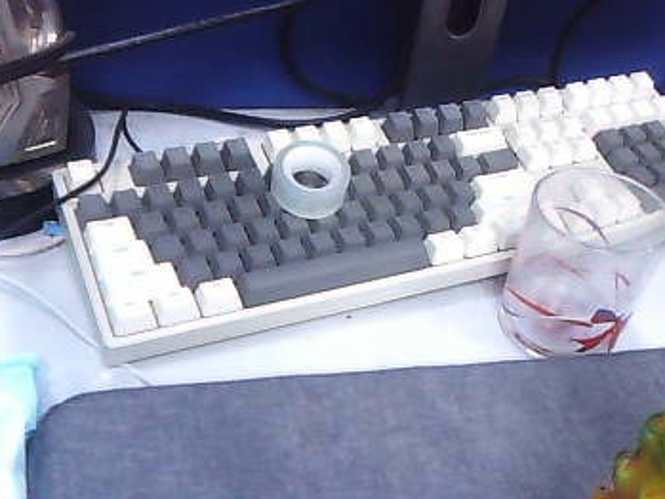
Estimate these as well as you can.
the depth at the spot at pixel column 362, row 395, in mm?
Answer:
433 mm
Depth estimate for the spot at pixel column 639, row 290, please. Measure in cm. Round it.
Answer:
48 cm
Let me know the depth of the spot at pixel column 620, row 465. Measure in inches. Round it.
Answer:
13 in
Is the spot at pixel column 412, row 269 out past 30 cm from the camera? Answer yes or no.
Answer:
Yes
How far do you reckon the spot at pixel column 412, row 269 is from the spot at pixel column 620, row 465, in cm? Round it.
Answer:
21 cm
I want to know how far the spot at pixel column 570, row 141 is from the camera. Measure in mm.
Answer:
604 mm
